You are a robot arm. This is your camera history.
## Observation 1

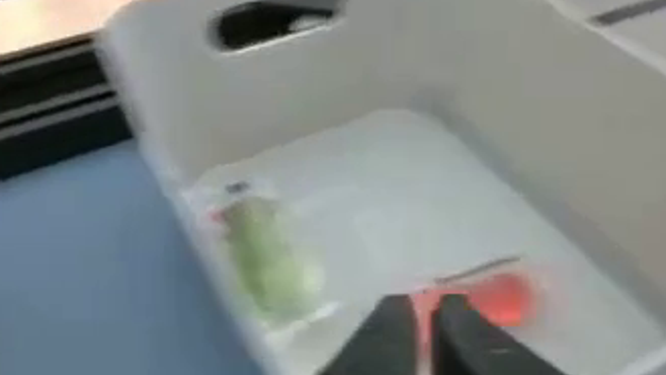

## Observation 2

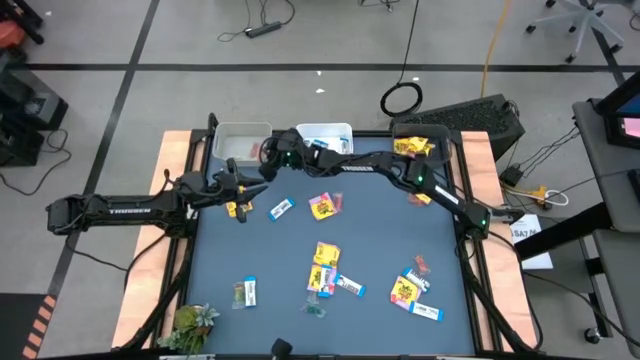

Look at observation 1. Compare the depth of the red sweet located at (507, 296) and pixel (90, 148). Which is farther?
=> Pixel (90, 148).
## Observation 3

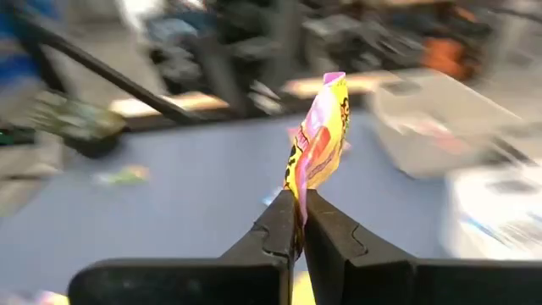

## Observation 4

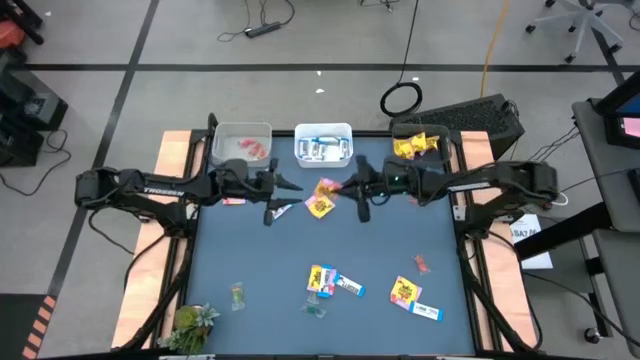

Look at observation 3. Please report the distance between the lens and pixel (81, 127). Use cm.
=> 48.5 cm.
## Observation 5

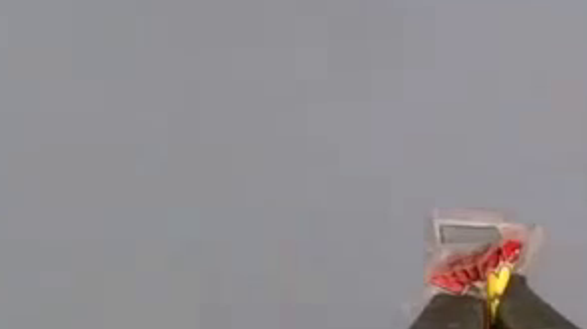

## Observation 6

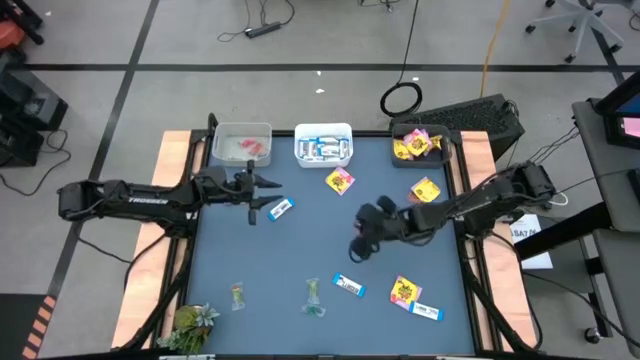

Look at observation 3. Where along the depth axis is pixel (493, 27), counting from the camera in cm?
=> 232.0 cm.
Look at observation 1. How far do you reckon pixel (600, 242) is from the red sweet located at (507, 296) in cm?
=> 4.2 cm.
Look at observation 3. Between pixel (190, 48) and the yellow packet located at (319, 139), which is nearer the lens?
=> The yellow packet located at (319, 139).
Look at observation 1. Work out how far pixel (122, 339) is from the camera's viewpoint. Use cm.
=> 21.8 cm.
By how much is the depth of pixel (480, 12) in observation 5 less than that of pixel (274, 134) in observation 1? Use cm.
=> 4.8 cm.
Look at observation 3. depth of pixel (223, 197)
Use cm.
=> 40.3 cm.
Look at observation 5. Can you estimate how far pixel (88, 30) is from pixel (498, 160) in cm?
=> 16.1 cm.
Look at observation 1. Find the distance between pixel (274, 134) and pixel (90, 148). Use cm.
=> 8.4 cm.
